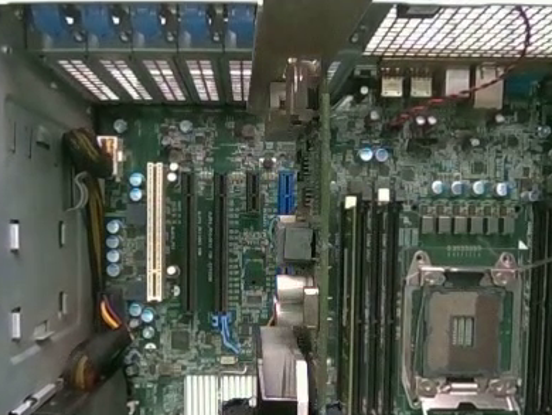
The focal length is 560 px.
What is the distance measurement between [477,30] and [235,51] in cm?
12.3

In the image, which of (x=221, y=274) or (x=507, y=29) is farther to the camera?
(x=221, y=274)

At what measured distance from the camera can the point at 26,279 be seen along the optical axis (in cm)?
24.4

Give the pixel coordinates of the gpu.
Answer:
(288, 339)

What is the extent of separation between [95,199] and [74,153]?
0.156ft

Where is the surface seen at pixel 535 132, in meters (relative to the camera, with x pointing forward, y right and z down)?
(0.366, 0.165, -0.047)

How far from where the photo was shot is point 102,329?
320mm

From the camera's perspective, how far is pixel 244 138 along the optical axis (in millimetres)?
357

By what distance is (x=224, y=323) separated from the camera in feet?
1.146

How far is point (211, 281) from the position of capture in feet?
1.153

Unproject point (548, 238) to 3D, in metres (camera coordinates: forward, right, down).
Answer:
(0.361, 0.173, 0.020)

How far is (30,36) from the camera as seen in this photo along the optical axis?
24.5cm

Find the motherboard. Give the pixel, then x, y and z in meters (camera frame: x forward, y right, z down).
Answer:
(225, 196), at (0.354, -0.032, -0.007)

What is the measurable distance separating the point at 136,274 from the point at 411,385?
190 millimetres

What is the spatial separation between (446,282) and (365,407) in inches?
3.74

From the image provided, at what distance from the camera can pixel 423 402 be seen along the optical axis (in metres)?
0.344

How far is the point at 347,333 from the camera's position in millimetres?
351

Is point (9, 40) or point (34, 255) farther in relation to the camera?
point (34, 255)

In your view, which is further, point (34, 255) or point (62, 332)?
point (62, 332)

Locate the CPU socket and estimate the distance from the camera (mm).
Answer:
[464,329], 357 mm
